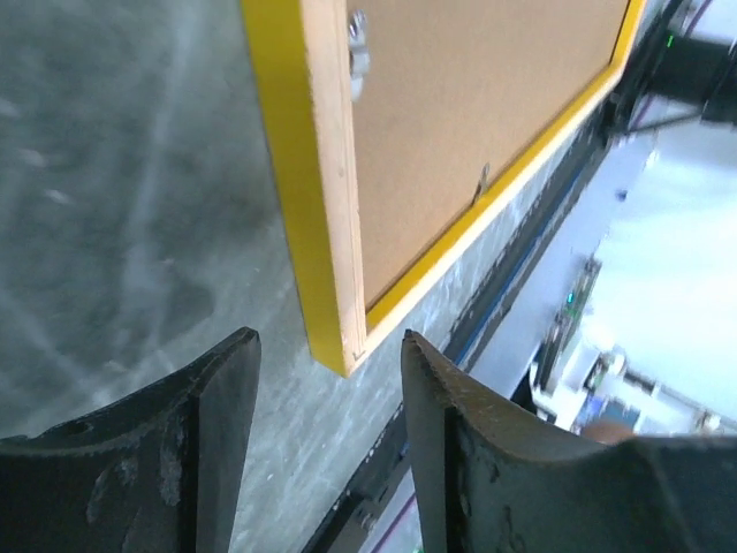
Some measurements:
Given the surface at x=172, y=452 and the surface at x=16, y=434, return the one closer to the camera.
Answer: The surface at x=172, y=452.
Depth order question: does the surface at x=471, y=154 come after the surface at x=534, y=340 going away from the camera? Write 1 for yes and 0 for no.
Answer: 0
Tell me the distance from the viewpoint to the surface at x=612, y=364. Give it in cm. Roughly is fine.
Answer: Approx. 116cm.
Say whether the surface at x=104, y=514 sits closer to the lens than the surface at x=674, y=61 does. Write 1 for yes and 0 for no.
Answer: 1
Any idea how far the surface at x=471, y=154 is from the surface at x=16, y=434? Give it in cm. Roughly is fine.
Answer: Approx. 21cm.
